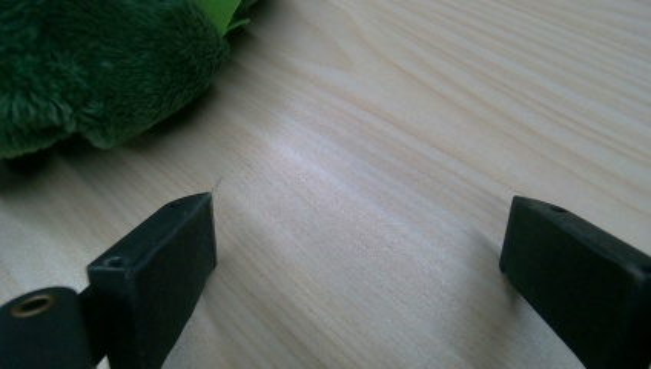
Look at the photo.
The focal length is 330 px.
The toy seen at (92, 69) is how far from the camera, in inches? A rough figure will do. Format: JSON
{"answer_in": 4}

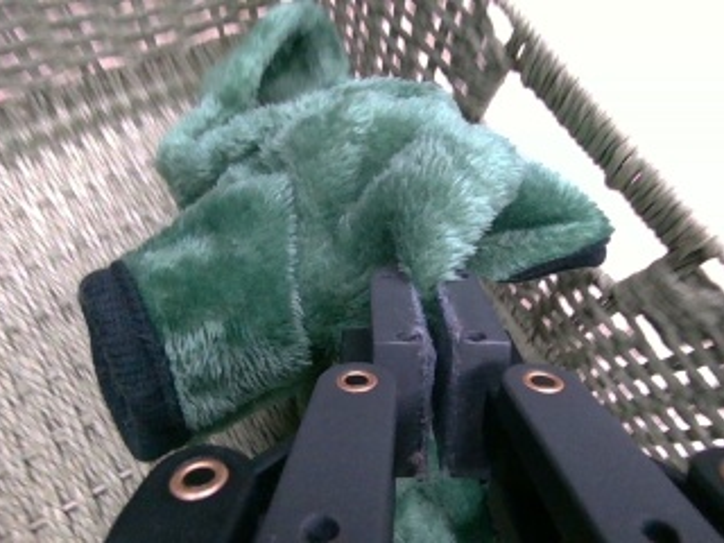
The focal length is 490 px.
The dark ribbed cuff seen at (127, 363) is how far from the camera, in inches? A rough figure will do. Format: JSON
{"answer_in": 4}

